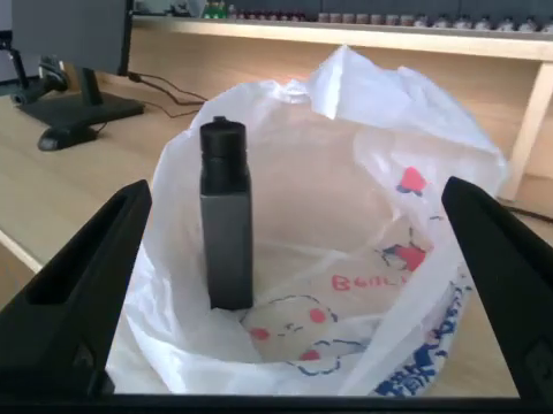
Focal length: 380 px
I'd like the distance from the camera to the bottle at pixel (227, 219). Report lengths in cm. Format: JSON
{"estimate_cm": 23.9}
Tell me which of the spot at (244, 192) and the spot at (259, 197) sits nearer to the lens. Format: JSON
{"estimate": "spot at (244, 192)"}
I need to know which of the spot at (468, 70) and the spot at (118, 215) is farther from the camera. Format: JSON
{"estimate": "spot at (468, 70)"}
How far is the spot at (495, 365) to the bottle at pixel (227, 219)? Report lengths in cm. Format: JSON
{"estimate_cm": 19.7}
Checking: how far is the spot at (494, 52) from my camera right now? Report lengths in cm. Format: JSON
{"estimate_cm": 42.2}
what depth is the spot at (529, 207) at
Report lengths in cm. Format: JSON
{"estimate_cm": 43.7}
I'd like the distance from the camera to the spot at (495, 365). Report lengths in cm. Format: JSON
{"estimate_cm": 24.4}
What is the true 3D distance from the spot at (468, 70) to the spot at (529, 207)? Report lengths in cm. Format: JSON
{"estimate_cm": 19.0}
